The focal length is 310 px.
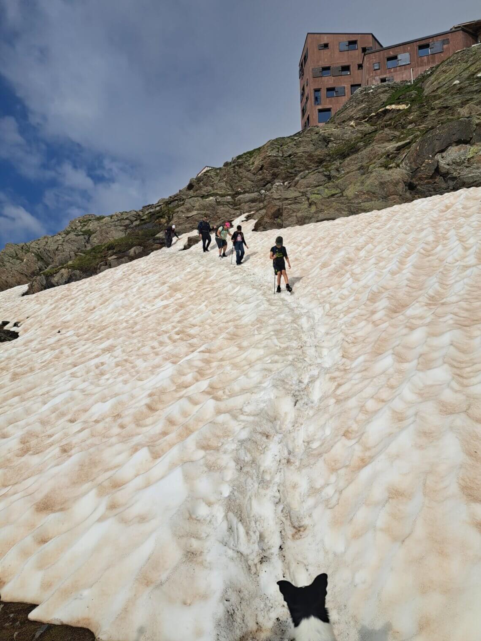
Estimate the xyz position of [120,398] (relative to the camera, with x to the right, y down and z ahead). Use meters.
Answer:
(-2.76, 1.79, 7.07)

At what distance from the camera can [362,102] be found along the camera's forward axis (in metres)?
47.4

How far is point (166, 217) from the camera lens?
131 ft

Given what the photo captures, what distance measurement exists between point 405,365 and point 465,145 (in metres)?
21.3

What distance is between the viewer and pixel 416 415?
3.97 m

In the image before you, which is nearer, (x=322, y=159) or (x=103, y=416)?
(x=103, y=416)

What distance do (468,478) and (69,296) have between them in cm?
2298

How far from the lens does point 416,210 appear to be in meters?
15.5

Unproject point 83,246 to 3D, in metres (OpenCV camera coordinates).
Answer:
(-24.69, -11.57, 48.25)

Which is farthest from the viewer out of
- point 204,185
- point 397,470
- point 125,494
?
point 204,185

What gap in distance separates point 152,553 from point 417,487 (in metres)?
2.87

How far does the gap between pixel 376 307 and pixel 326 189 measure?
2121 centimetres

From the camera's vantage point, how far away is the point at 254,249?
20.0 meters

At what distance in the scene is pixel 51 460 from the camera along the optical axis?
5.46m

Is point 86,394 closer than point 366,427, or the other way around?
point 366,427

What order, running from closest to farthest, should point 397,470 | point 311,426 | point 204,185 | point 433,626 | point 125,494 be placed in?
point 433,626 < point 397,470 < point 125,494 < point 311,426 < point 204,185

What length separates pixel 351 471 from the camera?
390cm

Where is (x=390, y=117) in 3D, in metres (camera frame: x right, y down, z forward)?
(18.39, -24.97, 37.75)

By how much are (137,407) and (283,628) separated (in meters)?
4.61

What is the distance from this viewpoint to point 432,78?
40594 mm

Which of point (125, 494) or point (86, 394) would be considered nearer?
point (125, 494)

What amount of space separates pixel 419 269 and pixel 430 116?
29599mm

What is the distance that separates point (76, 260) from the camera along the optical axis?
1369 inches
